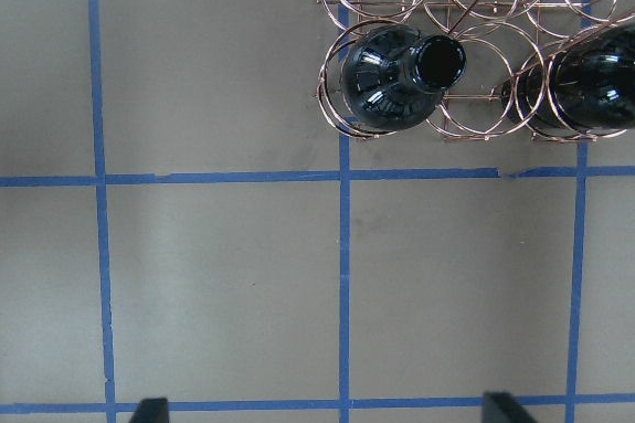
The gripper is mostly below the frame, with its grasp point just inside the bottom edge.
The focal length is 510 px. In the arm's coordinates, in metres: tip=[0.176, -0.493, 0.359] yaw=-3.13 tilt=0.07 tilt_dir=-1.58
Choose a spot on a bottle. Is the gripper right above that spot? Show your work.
Bottle: at (408, 60)
Where the gripper would land: (296, 260)
Gap right in the image ≈ 0.055 m
Gap up in the image ≈ 0.132 m
Image right, in the arm's axes = (cos(yaw), sin(yaw)) = (cos(-3.13), sin(-3.13)) = (-1.000, -0.012)
Image up, in the arm's axes = (-sin(yaw), cos(yaw)) = (0.012, -1.000)
Move = gap right × image right + gap up × image up = 0.055 × (-1.000, -0.012) + 0.132 × (0.012, -1.000) = (-0.053, -0.133) m
Goal = tip + move = (0.176, -0.493) + (-0.053, -0.133) = (0.123, -0.626) m
Distance to move = √((-0.053)² + (-0.133)²) = 0.143 m
Lined up (within 0.02 m)? 0.143 ≥ 0.02, so no
